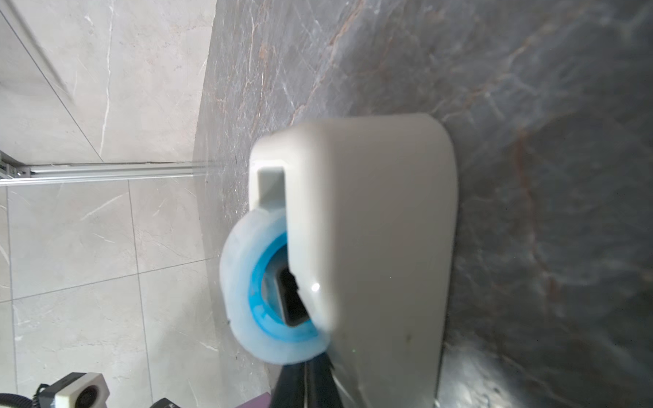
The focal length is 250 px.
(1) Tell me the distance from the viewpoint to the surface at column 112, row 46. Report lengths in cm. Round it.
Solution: 33cm
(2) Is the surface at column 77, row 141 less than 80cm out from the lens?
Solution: yes
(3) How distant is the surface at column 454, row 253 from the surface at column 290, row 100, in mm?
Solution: 127mm
